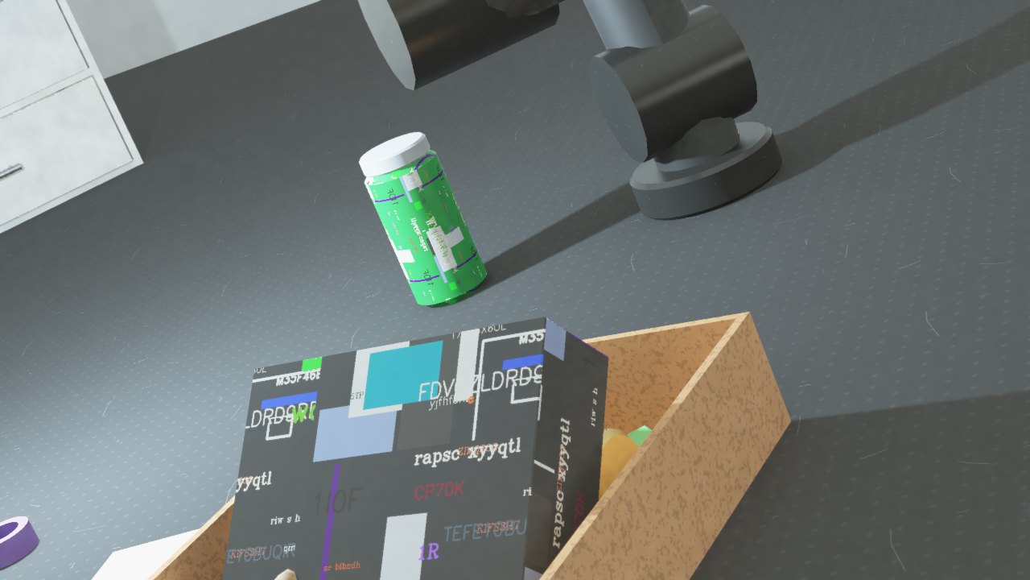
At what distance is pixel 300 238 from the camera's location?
198.8 cm

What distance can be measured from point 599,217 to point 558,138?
13.46 inches

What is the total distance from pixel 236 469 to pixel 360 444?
41.1 cm

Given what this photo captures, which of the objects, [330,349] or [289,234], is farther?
[289,234]

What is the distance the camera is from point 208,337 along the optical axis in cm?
176.5

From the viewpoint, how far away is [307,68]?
3.10 meters

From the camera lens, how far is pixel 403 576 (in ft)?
3.10

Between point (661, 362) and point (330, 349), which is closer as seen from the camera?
point (661, 362)

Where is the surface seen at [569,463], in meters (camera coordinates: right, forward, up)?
(0.029, 0.951, -0.091)

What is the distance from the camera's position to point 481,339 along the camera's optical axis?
0.98 metres

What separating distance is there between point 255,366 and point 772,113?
0.54 meters

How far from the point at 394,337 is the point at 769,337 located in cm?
42.0

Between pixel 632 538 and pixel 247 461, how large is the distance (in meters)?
0.25

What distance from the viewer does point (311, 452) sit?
1.02 metres

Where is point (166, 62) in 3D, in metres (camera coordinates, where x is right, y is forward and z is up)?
(-0.762, 3.951, 0.497)

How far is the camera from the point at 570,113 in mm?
2035

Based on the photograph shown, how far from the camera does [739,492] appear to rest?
1.02 meters

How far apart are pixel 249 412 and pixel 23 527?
1.367 ft

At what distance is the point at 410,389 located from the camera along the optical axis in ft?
3.25

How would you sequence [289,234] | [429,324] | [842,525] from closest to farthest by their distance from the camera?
[842,525]
[429,324]
[289,234]

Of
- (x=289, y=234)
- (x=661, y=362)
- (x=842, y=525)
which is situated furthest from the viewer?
(x=289, y=234)

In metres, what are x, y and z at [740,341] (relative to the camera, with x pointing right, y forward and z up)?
(0.131, 1.048, -0.030)
